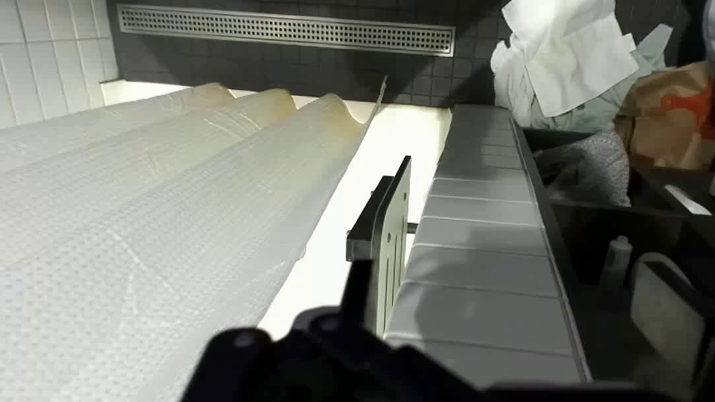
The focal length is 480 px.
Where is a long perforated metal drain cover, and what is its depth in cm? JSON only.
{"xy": [286, 31], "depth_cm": 129.4}
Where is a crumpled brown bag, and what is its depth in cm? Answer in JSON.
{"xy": [672, 122], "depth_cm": 97.0}
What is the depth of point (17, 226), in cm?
51.8
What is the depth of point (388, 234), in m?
0.703
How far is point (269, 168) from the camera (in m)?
0.783
